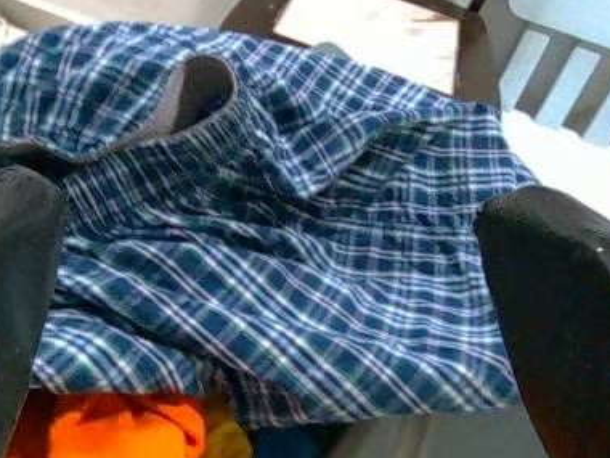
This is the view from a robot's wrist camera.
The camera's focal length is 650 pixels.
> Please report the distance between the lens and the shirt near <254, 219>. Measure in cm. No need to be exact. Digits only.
37
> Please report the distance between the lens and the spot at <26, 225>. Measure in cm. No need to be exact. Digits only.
8
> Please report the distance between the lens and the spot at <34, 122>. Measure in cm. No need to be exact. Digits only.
33
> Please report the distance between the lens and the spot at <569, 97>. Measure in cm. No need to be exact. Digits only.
125
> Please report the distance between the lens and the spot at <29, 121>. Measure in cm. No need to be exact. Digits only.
33
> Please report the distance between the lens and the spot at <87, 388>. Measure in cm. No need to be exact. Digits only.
26
